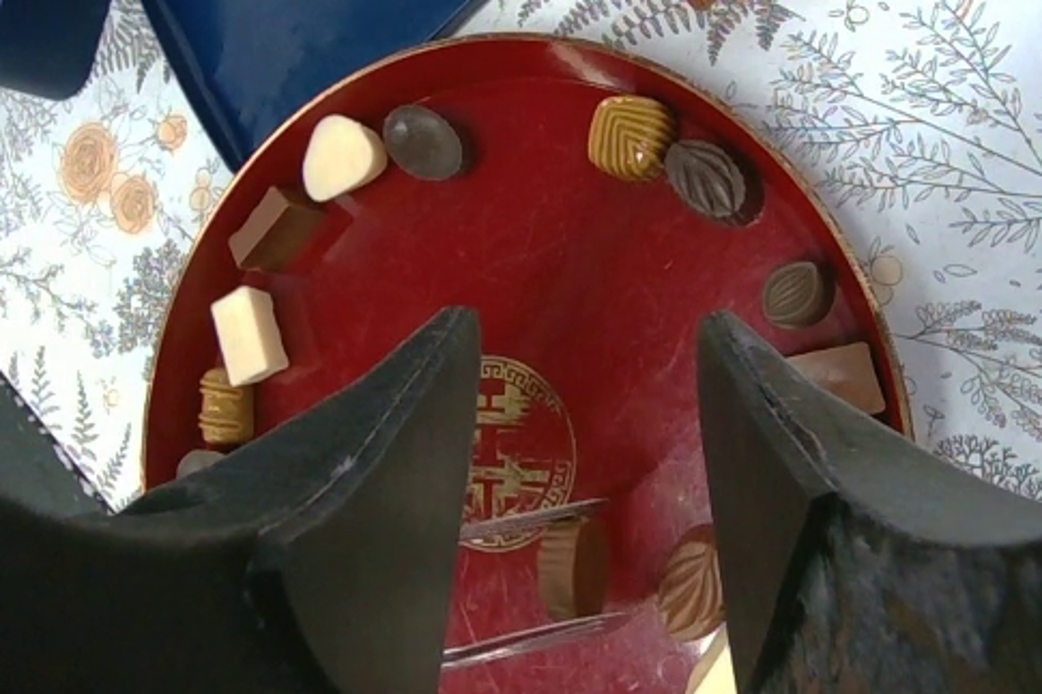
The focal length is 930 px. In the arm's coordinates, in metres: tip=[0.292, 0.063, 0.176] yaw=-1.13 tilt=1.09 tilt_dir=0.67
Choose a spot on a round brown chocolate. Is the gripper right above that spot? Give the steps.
Round brown chocolate: pixel (574, 561)
Going straight down, the gripper lands at: (799, 350)
Error right in the picture ≈ -0.075 m
Error up in the picture ≈ -0.070 m
Picture right, in the arm's axes = (cos(yaw), sin(yaw)) = (cos(-1.13), sin(-1.13)) = (0.427, -0.904)
Picture up, in the arm's axes = (-sin(yaw), cos(yaw)) = (0.904, 0.427)
Move = error right * picture right + error up * picture up = -0.075 * (0.427, -0.904) + (-0.070) * (0.904, 0.427) = (-0.095, 0.038) m
Target = tip + move = (0.292, 0.063) + (-0.095, 0.038) = (0.197, 0.101) m
Distance to move = sqrt((-0.095)^2 + 0.038^2) = 0.102 m
Lined up (within 0.02 m)? 0.102 >= 0.02, so no
